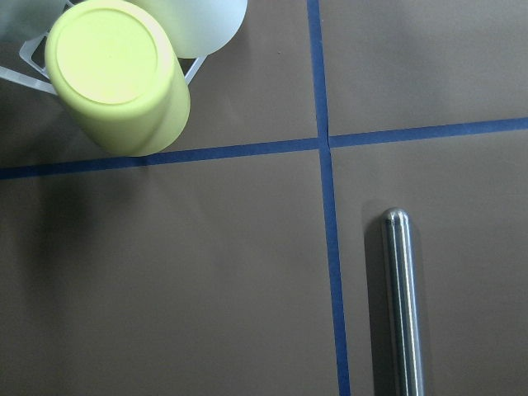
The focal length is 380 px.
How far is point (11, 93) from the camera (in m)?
0.335
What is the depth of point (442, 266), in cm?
32.7
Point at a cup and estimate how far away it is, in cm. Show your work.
Location: (114, 70)
Opposite edges: (66, 106), (172, 48)
Span in the image = √((172 - 66)² + (106 - 48)²) = 121 px
Actual span ≈ 5.6 cm
Depth = focal length · actual span / span in the image = 380 · 5.6 / 121 = 17.6 cm
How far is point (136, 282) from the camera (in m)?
0.340
